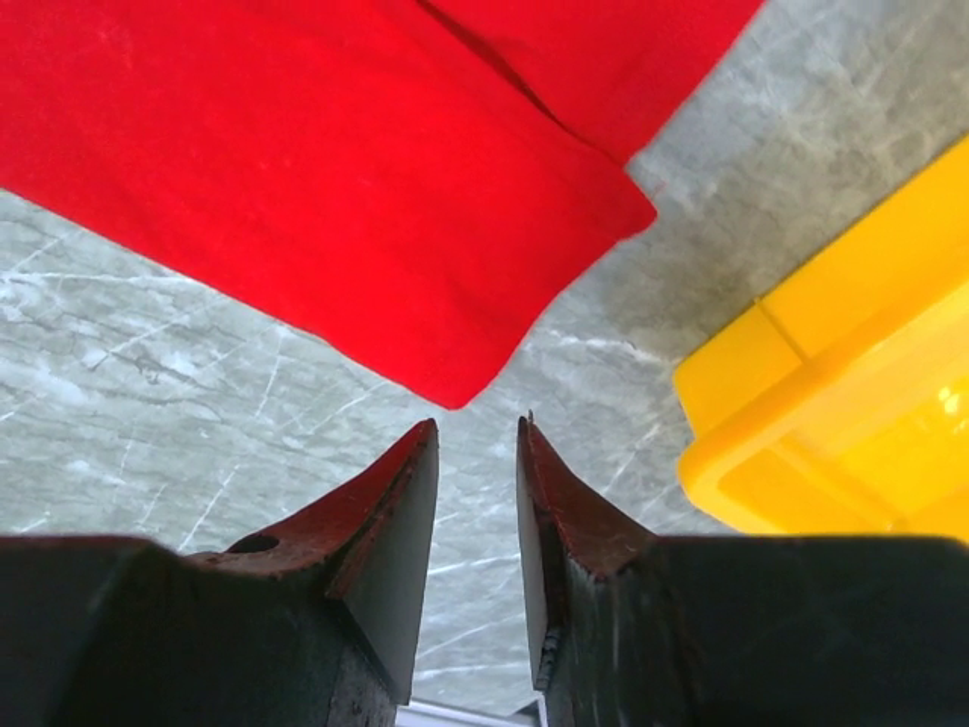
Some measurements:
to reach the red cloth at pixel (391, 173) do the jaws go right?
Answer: No
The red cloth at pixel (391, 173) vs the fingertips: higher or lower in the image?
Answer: Higher
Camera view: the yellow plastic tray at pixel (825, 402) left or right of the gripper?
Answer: Right
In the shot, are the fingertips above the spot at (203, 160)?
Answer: No
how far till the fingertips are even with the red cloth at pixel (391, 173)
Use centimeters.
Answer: 8cm
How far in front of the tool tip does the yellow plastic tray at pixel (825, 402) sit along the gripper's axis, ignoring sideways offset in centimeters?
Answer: 3cm
